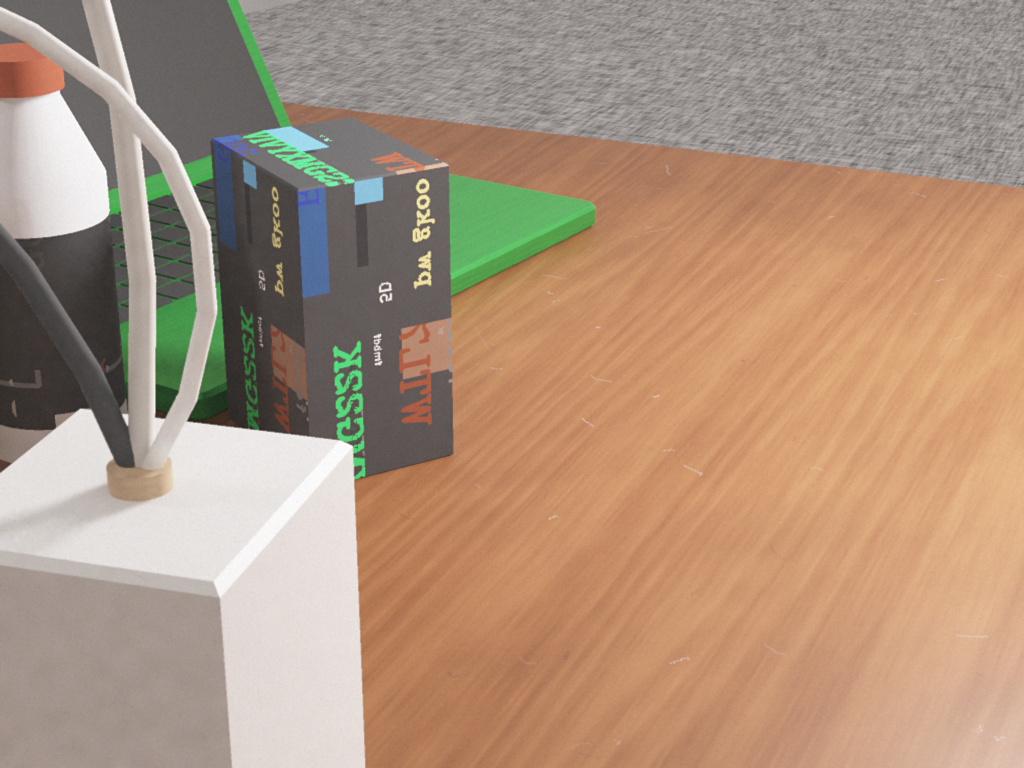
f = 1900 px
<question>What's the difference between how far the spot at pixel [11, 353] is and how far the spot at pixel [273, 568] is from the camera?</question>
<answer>12.9in</answer>
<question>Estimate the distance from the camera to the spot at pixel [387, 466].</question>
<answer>27.9in</answer>
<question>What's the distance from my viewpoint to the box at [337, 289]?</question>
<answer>26.4in</answer>
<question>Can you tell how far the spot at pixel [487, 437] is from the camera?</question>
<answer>29.1in</answer>
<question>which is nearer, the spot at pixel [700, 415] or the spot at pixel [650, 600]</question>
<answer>the spot at pixel [650, 600]</answer>
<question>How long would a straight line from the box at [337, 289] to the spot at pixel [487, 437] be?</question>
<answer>4.0in</answer>
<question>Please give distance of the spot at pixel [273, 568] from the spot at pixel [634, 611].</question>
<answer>10.3in</answer>
